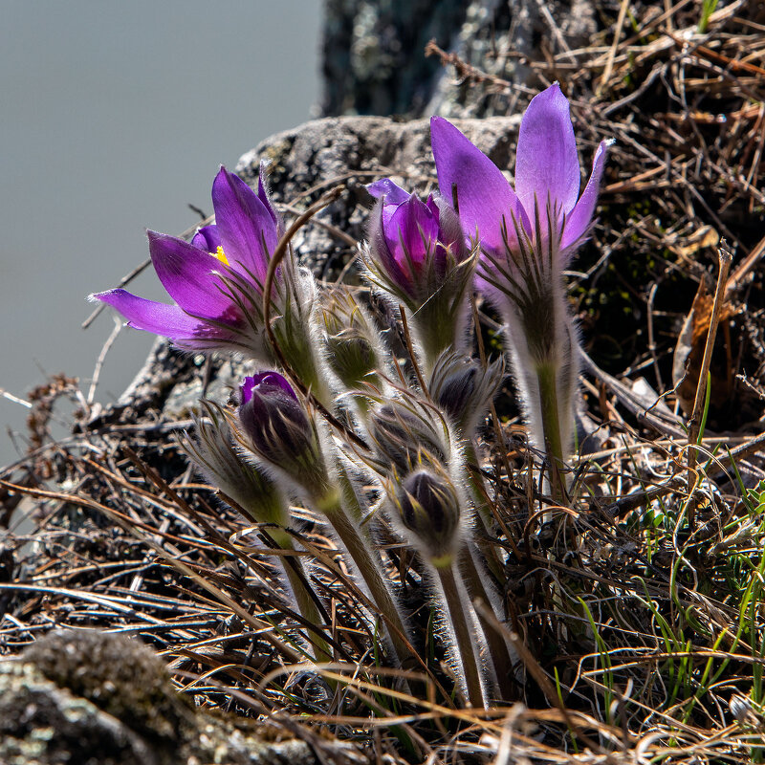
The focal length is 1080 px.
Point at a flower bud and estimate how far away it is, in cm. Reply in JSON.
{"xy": [412, 244], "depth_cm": 28.5}
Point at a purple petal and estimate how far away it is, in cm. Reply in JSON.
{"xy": [548, 155], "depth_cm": 28.6}
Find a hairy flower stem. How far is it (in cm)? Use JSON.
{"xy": [367, 574], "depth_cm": 27.8}
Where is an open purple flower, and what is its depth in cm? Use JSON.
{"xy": [528, 252], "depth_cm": 28.9}
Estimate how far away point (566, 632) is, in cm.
29.4
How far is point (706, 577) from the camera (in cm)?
29.8
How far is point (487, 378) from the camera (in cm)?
27.9
